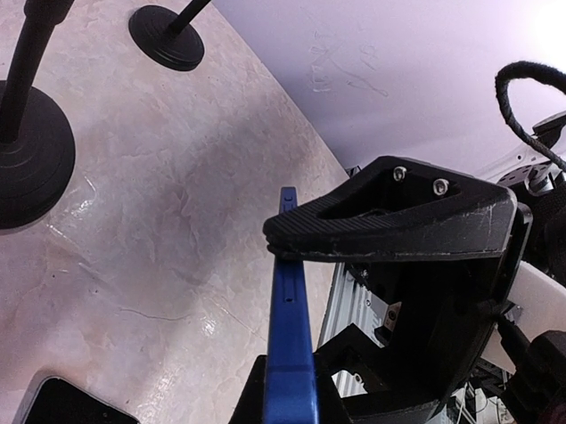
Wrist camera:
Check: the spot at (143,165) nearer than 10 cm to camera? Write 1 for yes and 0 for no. 0
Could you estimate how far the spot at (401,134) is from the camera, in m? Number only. 0.639
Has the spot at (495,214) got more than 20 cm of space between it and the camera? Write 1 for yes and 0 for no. 0
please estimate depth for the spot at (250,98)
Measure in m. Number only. 0.450
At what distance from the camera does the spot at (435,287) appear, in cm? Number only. 12.4
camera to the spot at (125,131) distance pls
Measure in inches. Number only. 9.8
